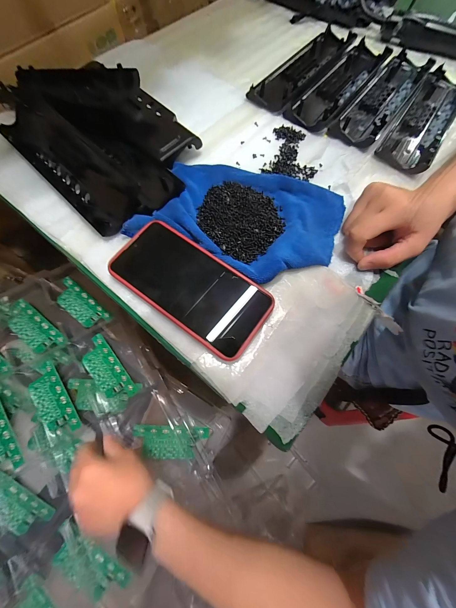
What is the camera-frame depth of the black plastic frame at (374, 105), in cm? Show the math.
Edges: (430, 58), (351, 145)
True span across the view ≈ 18.4 cm
Span in the image = √((430 - 351)² + (145 - 58)²) = 118 px
Focal length ≈ 230 px
Distance from the camera = focal length · true span / span in the image = 230 · 18.4 / 118 = 35.9 cm
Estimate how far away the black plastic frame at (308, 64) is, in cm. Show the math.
Edges: (258, 106), (351, 31)
True span across the view ≈ 20.0 cm
Span in the image = √((351 - 258)² + (106 - 31)²) = 119 px
Distance from the camera = focal length · true span / span in the image = 230 · 20.0 / 119 = 38.7 cm
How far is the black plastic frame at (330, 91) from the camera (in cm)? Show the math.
Edges: (302, 127), (387, 47)
True span across the view ≈ 18.7 cm
Span in the image = √((387 - 302)² + (127 - 47)²) = 117 px
Distance from the camera = focal length · true span / span in the image = 230 · 18.7 / 117 = 36.8 cm
